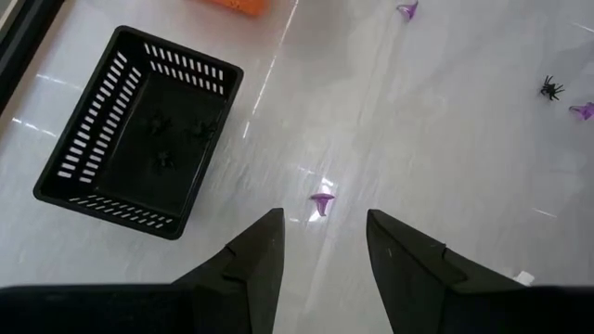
Where is the black spider located with respect to the camera? Answer as x, y, z in cm, with axes x forward, y right, z down. -> 37.9, 32.3, -10.4
